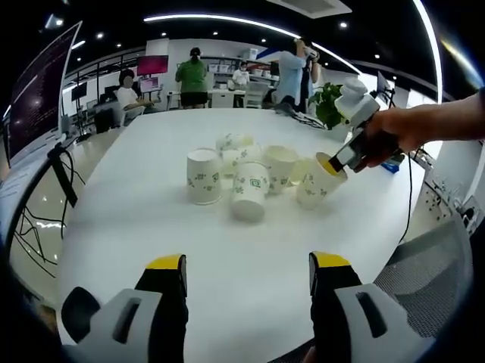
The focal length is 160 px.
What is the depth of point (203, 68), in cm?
181.5
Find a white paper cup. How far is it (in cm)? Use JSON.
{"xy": [251, 185], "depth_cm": 24.9}
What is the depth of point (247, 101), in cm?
272.6
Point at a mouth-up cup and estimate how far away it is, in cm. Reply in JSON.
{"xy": [233, 158], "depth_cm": 33.2}
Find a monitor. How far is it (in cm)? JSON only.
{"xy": [150, 64], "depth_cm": 170.1}
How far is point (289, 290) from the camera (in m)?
0.17
